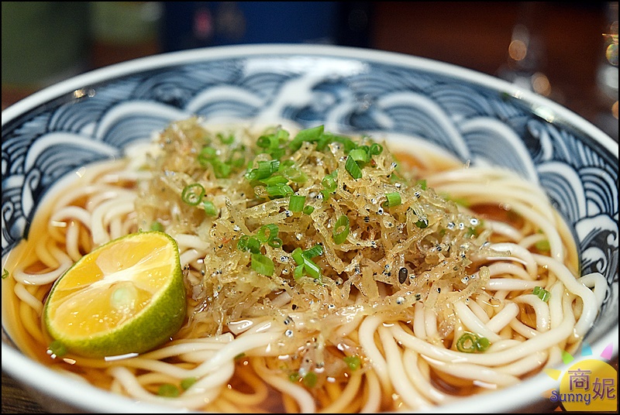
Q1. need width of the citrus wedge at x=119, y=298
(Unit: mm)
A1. Approx. 38 millimetres

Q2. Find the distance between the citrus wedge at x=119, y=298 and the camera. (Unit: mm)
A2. Approx. 213 millimetres

